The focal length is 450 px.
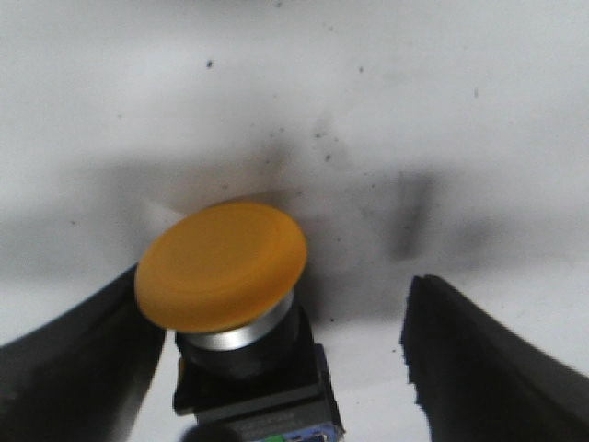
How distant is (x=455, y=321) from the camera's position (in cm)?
9.3

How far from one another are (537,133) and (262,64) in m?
0.07

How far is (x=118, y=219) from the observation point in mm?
110

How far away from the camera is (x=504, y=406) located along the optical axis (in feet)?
0.25

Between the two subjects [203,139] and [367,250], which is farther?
[367,250]

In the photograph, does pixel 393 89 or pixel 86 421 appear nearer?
pixel 86 421

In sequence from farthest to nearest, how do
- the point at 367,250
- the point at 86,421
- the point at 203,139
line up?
the point at 367,250 > the point at 203,139 > the point at 86,421

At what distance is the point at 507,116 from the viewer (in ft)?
0.36

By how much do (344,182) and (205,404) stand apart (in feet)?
0.20

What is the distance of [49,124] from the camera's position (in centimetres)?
9.8

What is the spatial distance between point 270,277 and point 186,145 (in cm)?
3.7

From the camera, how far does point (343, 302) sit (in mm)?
132

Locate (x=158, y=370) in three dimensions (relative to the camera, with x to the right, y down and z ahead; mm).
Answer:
(-40, 50, 134)

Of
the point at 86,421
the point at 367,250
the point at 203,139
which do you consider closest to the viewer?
the point at 86,421

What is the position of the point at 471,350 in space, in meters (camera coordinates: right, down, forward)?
(0.034, 0.029, 0.087)

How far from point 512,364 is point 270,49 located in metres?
0.08

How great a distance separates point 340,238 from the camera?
12.1 cm

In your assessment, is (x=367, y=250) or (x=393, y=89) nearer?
(x=393, y=89)

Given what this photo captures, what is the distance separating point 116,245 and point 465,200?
0.09m

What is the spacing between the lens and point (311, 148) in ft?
0.35

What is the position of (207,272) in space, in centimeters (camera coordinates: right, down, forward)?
(-1.8, 1.4, 9.1)

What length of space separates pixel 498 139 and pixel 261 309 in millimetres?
73

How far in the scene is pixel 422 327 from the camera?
107mm
